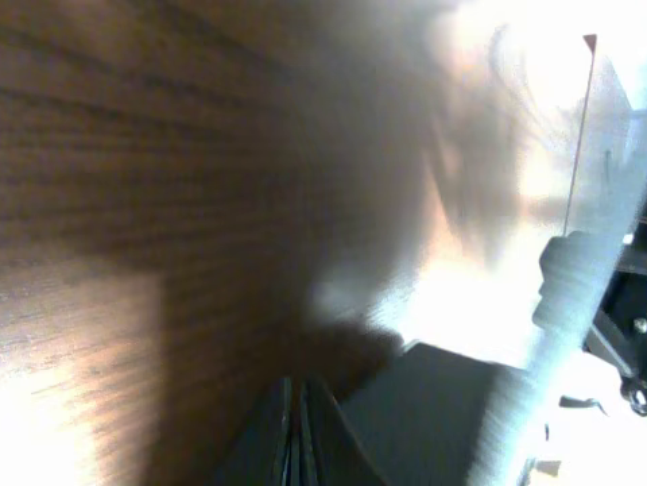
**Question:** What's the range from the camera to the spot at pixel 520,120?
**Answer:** About 44.8 cm.

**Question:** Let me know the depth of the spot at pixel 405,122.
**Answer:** About 24.7 cm.

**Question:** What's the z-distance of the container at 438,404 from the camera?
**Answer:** About 19.9 cm.

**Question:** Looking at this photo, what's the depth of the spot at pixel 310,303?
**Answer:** About 19.8 cm.

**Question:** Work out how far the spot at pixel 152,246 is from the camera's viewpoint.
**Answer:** About 12.6 cm.

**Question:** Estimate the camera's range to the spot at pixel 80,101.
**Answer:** About 10.3 cm.

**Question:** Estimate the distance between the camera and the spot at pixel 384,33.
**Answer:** About 21.5 cm.

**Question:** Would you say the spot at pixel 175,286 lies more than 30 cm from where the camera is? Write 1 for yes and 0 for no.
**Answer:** 0

